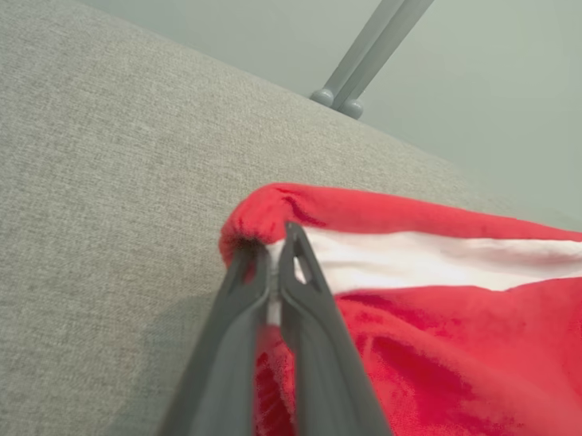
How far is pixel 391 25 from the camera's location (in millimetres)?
566

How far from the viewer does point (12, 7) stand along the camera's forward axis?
0.642 feet

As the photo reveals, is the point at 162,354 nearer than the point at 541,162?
Yes

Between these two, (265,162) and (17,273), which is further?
(265,162)

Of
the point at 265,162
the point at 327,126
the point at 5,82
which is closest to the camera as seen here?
the point at 5,82

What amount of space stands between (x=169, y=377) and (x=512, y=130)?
786 millimetres

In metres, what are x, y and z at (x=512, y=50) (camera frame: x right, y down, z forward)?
(0.341, -0.259, 0.615)

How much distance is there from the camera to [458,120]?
70.9 centimetres

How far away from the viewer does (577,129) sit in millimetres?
748

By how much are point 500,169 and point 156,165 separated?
802mm

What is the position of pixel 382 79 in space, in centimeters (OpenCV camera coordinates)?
(14.6, -22.3, 63.6)

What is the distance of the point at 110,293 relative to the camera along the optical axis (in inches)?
5.10

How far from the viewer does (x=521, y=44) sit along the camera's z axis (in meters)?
0.61

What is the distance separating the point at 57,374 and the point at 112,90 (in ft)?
0.47

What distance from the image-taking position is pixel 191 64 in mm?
253

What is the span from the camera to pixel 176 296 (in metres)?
0.14

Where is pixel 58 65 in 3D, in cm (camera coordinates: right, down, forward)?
(-11.6, -7.7, 18.4)

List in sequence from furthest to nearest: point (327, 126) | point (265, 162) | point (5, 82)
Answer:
1. point (327, 126)
2. point (265, 162)
3. point (5, 82)

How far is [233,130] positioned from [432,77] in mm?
521

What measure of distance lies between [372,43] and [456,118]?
229 mm

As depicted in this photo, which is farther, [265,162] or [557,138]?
[557,138]

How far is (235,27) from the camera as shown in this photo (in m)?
0.54

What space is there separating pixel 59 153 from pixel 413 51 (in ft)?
1.90
